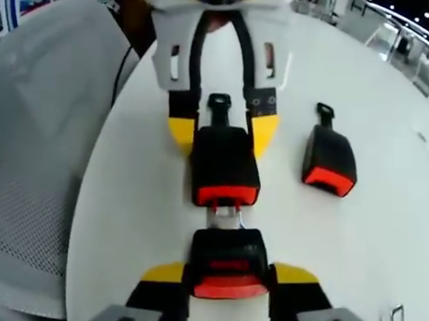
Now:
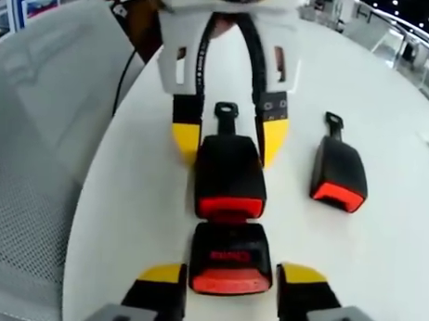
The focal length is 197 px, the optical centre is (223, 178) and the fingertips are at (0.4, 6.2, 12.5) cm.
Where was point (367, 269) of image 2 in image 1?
[358, 252]
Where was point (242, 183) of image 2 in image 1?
[237, 172]
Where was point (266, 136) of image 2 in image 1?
[254, 132]
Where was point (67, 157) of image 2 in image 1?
[66, 149]
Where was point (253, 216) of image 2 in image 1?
[247, 203]
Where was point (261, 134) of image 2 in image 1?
[250, 129]
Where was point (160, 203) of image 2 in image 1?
[158, 194]
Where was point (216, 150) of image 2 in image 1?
[211, 142]
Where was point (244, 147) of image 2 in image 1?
[238, 138]
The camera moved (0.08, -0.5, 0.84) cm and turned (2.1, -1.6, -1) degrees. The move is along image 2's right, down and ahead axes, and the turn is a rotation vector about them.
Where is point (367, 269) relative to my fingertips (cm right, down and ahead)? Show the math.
In image 1: (358, 252)
Lens distortion: too large to triangulate
Estimated depth ~ 12.3 cm
Right of the camera ~ 12.5 cm
Down from the camera ~ 7.9 cm
From the fingertips = (right, down, depth) - fingertips = (12.5, 7.9, 12.3) - (0.4, 6.2, 12.5) = (12.1, 1.7, -0.2) cm
Between the fingers? no
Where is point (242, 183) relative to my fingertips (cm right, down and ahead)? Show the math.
In image 1: (237, 172)
Lens distortion: small
Corrected for the turn = (237, 172) rotated by (-2.1, 1.6, 1) degrees = (243, 180)
Shift in y = 180 - 183 = -3 px, too small to triangulate
Estimated depth ~ 13.2 cm
Right of the camera = (x - centre x) * depth / focal length = (242 - 223) * 13.2 / 197 = 1.3 cm
Down from the camera = (y - centre y) * depth / focal length = (183 - 178) * 13.2 / 197 = 0.3 cm
From the fingertips = (right, down, depth) - fingertips = (1.3, 0.3, 13.2) - (0.4, 6.2, 12.5) = (0.9, -5.9, 0.7) cm
Between the fingers? no
